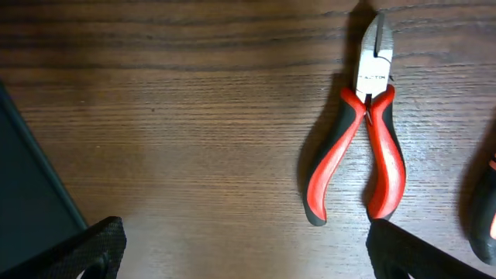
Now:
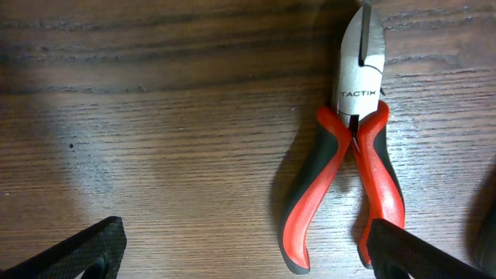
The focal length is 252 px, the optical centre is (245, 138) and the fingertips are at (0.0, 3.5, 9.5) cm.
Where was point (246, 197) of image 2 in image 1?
[280, 159]
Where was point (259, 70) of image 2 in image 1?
[299, 58]
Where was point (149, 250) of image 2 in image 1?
[196, 202]
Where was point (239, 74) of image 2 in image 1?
[284, 60]
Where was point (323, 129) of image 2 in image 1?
[344, 106]
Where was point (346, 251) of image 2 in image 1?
[357, 213]
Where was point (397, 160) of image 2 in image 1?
[402, 134]
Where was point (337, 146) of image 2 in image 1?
[354, 118]
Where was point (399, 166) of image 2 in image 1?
[403, 139]
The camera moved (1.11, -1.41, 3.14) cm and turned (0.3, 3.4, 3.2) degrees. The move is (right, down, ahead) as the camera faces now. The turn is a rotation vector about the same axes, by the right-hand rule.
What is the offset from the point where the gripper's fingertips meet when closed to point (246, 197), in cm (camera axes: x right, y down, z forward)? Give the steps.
Same point in image 1: (280, 159)
Lens distortion: small
Corrected for the turn = (280, 159) rotated by (-0.3, -3.4, -3.2) degrees = (266, 159)
Parallax in y = 159 − 197 = -38 px
Pixels from centre = 159 − 138 = 21 px
Depth = (focal length × move down − pixels from centre × move ahead) / parallax = (252 × (-1.41) − 21 × 3.14) / (-38) = (-355.32 − 65.94) / (-38) = -421.26 / (-38) = 11.1 cm
Right of the camera = (x − centre x) × depth / focal length = (246 − 245) × 11.1 / 252 = 0.0 cm
Down from the camera = (y − centre y) × depth / focal length = (197 − 138) × 11.1 / 252 = 2.6 cm
Offset = (right, down, depth) − fingertips = (0.0, 2.6, 11.1) − (0.0, 3.5, 9.5) = (0.0, -0.9, 1.6) cm
Would closing now pinch that exact spot? no
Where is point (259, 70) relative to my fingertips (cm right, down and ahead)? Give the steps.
Same point in image 1: (299, 58)
Lens distortion: small
Corrected for the turn = (299, 58) rotated by (-0.3, -3.4, -3.2) degrees = (279, 58)
Parallax in x = 279 − 259 = 20 px
Pixels from centre = 279 − 245 = 34 px
Depth = (focal length × move right − pixels from centre × move ahead) / parallax = (252 × 1.11 − 34 × 3.14) / 20 = (279.72 − 106.76) / 20 = 172.96 / 20 = 8.6 cm
Right of the camera = (x − centre x) × depth / focal length = (259 − 245) × 8.6 / 252 = 0.5 cm
Down from the camera = (y − centre y) × depth / focal length = (70 − 138) × 8.6 / 252 = -2.3 cm
Offset = (right, down, depth) − fingertips = (0.5, -2.3, 8.6) − (0.0, 3.5, 9.5) = (0.5, -5.8, -0.9) cm
Would closing now pinch that exact spot? no
